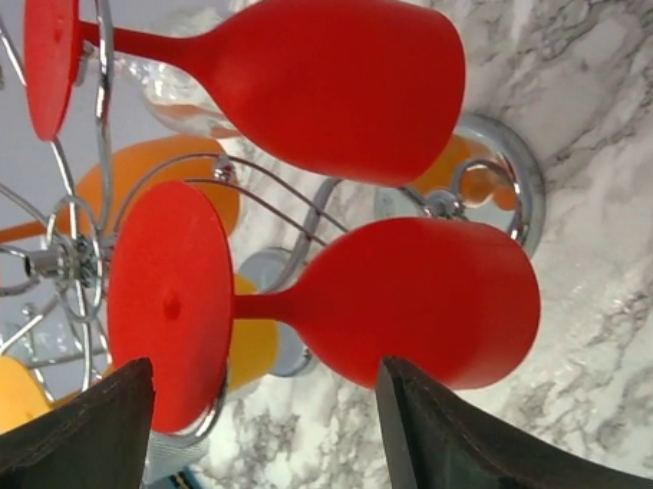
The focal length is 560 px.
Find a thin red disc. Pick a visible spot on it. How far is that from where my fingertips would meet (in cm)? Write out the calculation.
Where the fingertips would meet: pixel (267, 369), depth ≈ 14.9 cm
Thin red disc: pixel (172, 276), depth ≈ 16.6 cm
Forward = object depth - fingertip depth = 16.6 - 14.9 = 1.7 cm
Right of the fingertips ≈ -2.9 cm
Down from the fingertips ≈ -2.5 cm
Straight-line distance = √(forward² + right² + down²) = √(1.7² + (-2.9)² + (-2.5)²) = 4.2 cm
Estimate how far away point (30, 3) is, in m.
0.20
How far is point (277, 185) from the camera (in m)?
0.62
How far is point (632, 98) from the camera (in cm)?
35.8
